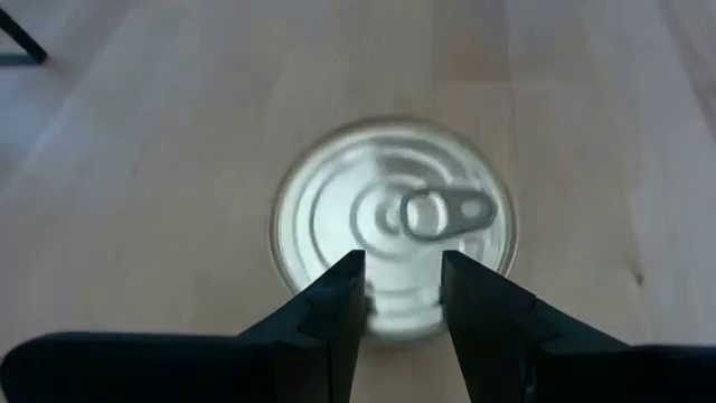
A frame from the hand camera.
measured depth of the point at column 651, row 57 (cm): 20.9
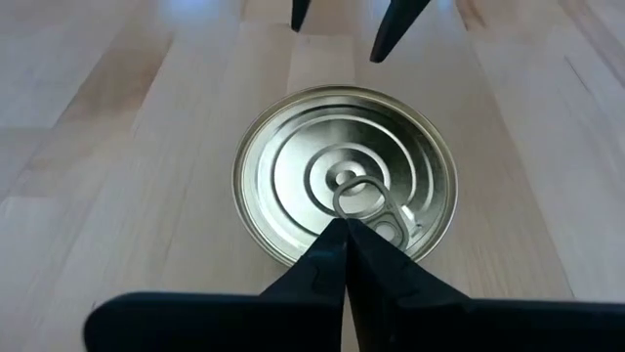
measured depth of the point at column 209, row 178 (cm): 15.0
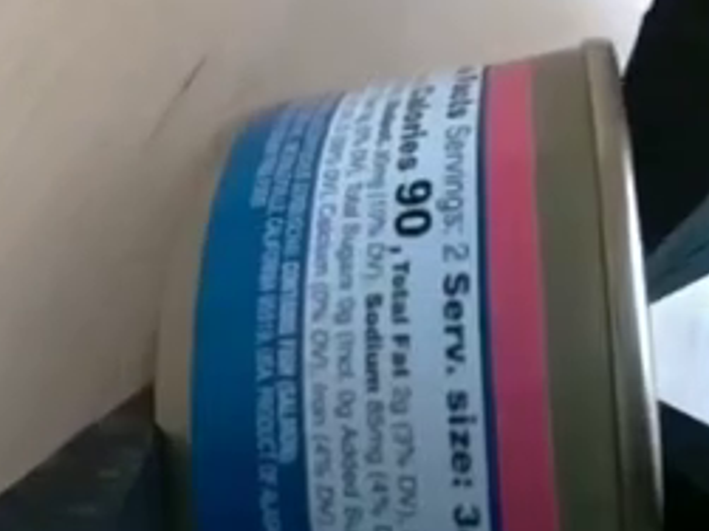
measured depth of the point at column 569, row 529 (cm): 7.7
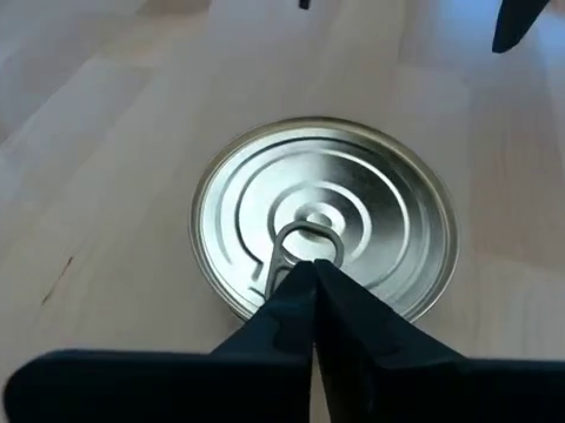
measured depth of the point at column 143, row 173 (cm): 17.0
